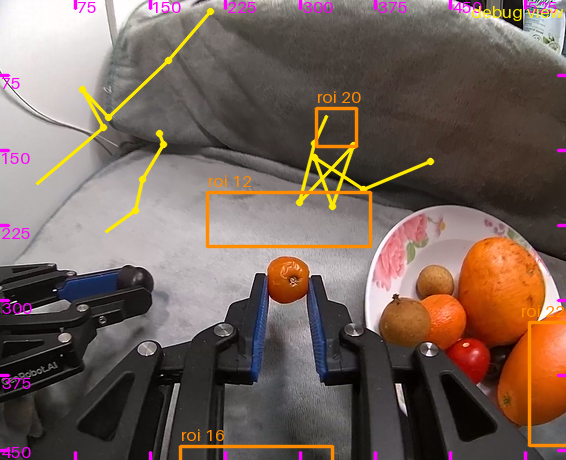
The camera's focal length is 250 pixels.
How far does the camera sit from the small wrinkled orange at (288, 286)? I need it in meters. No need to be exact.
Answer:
Estimated at 0.11 meters.
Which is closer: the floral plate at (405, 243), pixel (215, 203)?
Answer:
The floral plate at (405, 243) is nearer.
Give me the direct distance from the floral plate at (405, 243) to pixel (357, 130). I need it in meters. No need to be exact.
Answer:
Somewhere around 0.10 meters.
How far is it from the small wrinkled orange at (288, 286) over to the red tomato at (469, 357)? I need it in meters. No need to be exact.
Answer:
Roughly 0.11 meters.
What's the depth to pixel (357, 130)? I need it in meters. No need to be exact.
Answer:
The depth is 0.19 meters.
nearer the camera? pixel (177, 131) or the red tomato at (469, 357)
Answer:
Should be the red tomato at (469, 357).
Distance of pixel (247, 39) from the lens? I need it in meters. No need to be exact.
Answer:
That's 0.17 meters.
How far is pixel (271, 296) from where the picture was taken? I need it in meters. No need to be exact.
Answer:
About 0.12 meters.
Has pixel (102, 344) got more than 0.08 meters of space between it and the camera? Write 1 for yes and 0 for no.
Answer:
1
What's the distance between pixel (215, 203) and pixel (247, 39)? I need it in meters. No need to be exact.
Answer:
Roughly 0.16 meters.
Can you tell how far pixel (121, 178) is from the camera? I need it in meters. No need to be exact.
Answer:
Pixel (121, 178) sits about 0.28 meters away.
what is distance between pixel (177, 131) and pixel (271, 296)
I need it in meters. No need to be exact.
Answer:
About 0.26 meters.
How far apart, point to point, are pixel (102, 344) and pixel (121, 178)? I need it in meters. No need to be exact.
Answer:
About 0.23 meters.
